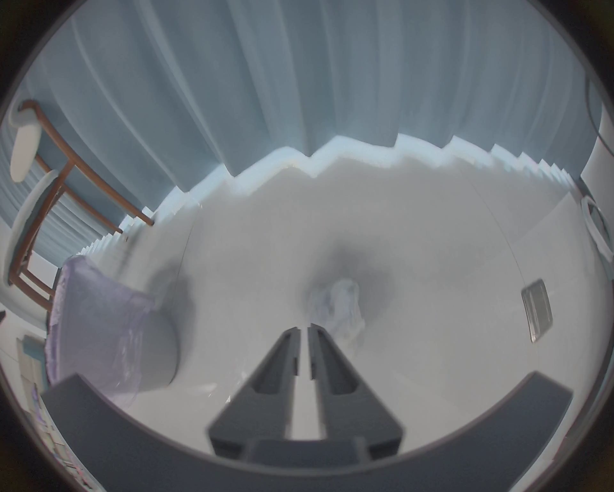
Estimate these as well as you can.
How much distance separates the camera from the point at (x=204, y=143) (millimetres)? Its depth is about 412 mm.
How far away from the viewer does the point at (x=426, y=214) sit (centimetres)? The depth is 30.4 cm.
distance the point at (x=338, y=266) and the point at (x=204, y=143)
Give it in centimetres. That's roughly 52.7 cm.
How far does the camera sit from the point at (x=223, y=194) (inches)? It's about 18.8 in away.
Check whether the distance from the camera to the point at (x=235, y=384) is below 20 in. Yes.
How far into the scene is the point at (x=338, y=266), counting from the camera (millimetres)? Somewhere near 291 mm.
